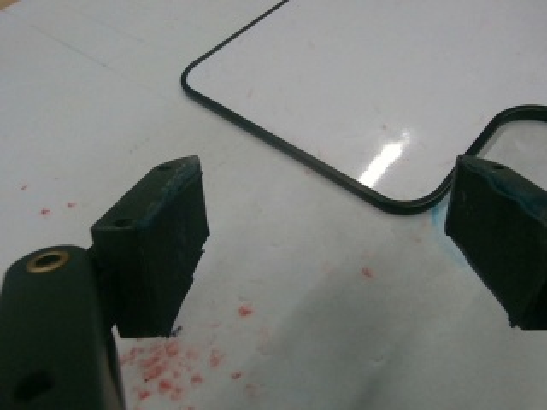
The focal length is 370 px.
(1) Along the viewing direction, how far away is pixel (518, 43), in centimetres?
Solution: About 18 centimetres.
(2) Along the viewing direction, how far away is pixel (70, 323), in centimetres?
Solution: About 6 centimetres.
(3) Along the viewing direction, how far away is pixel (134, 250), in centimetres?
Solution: About 8 centimetres.
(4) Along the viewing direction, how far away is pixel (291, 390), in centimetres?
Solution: About 12 centimetres.
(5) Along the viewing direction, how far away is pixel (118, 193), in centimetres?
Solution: About 18 centimetres.
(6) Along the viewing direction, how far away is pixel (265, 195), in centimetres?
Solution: About 16 centimetres.
